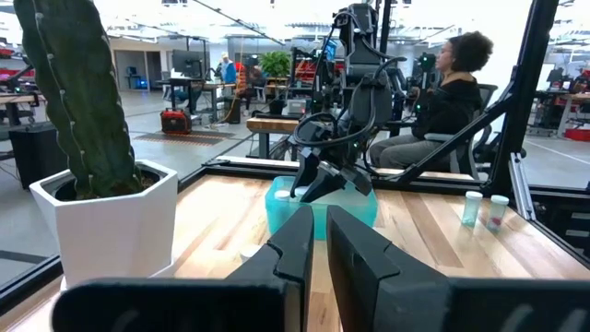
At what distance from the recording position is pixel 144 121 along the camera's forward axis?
5.136m

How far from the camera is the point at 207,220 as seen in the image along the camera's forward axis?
55.0cm

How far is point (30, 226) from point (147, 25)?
3.918 m

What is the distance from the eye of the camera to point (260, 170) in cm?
79.7

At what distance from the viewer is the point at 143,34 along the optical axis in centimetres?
496.6

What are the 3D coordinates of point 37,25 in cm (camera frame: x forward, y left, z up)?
(25.5, 22.4, 12.3)

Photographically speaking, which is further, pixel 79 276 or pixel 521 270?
pixel 521 270

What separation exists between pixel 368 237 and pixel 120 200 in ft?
0.960

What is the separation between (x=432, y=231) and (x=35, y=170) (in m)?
3.426

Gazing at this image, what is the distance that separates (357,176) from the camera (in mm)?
487

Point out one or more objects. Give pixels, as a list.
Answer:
- seated person (452, 92)

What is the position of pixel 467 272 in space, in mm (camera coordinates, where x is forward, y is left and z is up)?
(424, -245, -149)

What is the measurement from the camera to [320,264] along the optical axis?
0.432 m

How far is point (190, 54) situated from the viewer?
4881 millimetres

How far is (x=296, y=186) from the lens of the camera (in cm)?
51.8

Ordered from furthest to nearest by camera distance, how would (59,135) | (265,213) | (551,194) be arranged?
1. (551,194)
2. (265,213)
3. (59,135)

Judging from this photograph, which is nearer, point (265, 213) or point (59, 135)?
point (59, 135)

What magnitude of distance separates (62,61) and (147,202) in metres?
0.151
